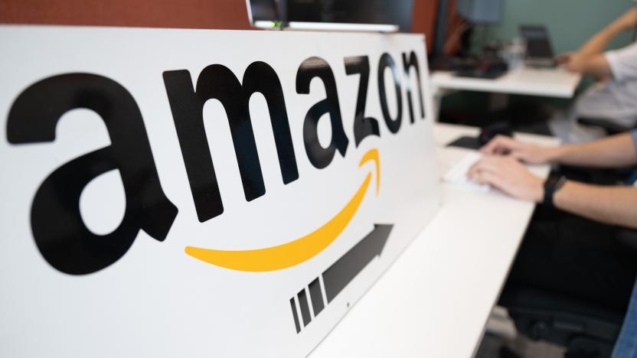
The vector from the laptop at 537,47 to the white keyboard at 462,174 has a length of 1.76 meters.
